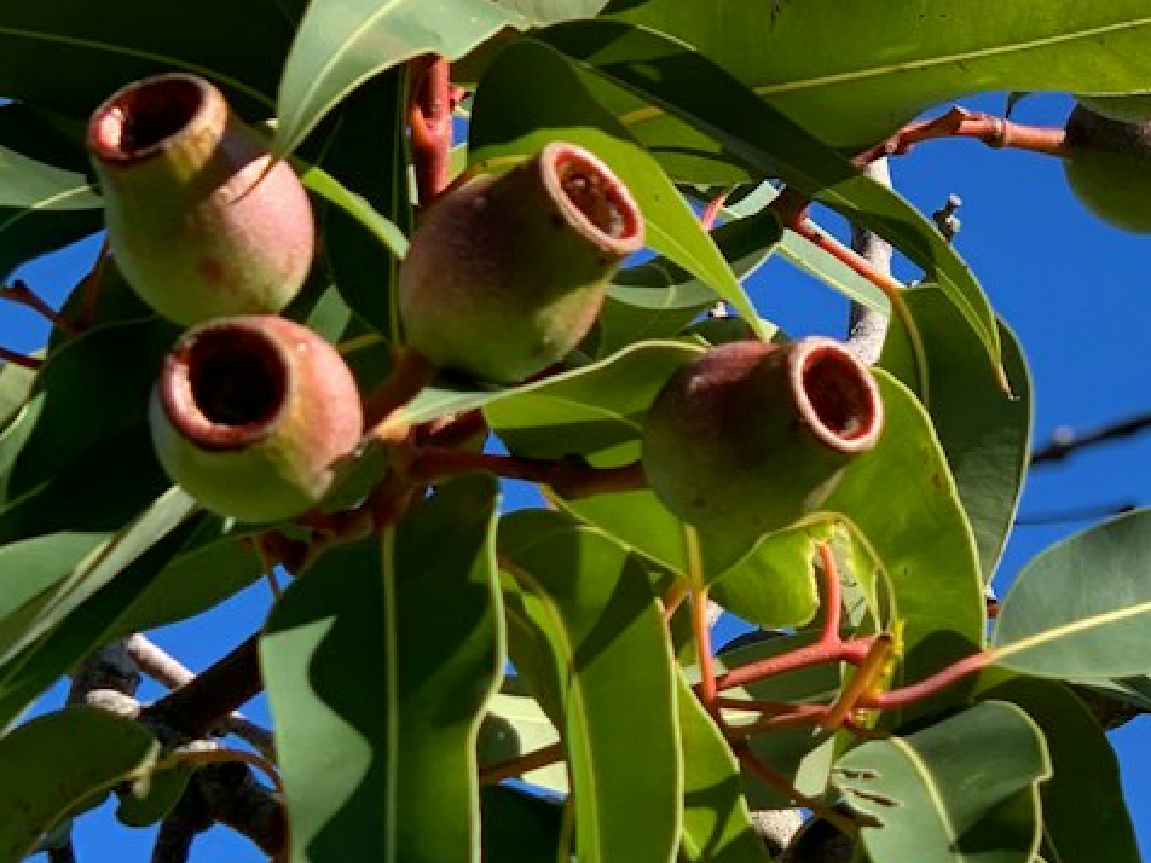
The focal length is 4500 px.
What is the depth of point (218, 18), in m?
0.586
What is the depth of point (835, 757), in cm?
61.1
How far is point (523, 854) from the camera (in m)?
0.598
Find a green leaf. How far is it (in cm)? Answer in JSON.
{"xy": [385, 815], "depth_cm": 53.1}
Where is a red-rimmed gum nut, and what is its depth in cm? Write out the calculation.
Location: (197, 201)
Edges: (119, 93), (274, 313)
Span in the image = sqrt((274 - 119)^2 + (313 - 93)^2) = 269 px
Actual span ≈ 3.2 cm
Distance = focal length * actual span / span in the image = 4500 * 3.2 / 269 = 53.5 cm
